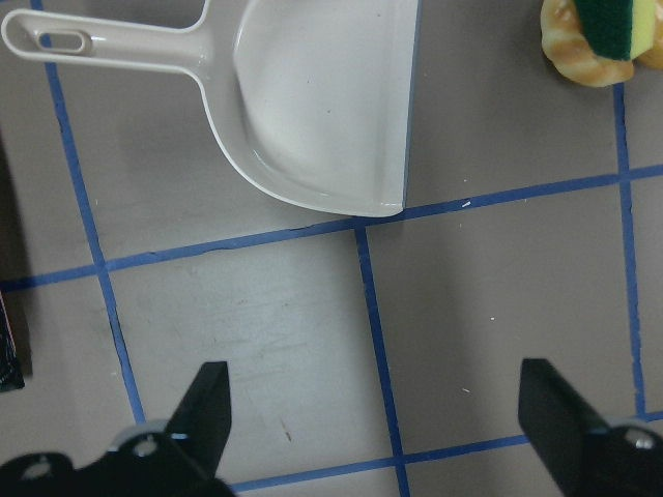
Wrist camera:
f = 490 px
What's the distance to the handle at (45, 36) from the camera position?
[A] 0.348 m [B] 0.167 m
A
In this camera frame, is the handle above or below where the gripper is pointing, i.e. should it move up or down?
[A] down [B] up
B
Compared with the jaws, is the handle on the left or the right?
[A] right [B] left
B
